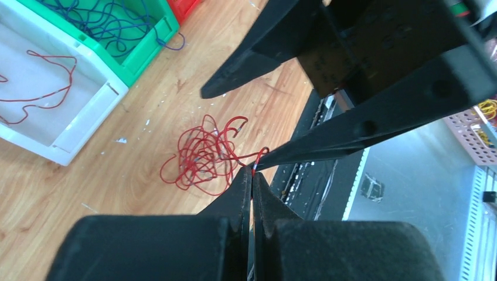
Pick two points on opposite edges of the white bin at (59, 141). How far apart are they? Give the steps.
Real size ≈ 12.2 cm
Opposite edges: (3, 138), (70, 36)
Size in pixels = √((70 − 3)² + (138 − 36)²) = 122 px
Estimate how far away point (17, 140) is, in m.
0.24
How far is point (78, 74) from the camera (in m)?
0.33
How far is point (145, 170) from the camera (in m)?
0.35
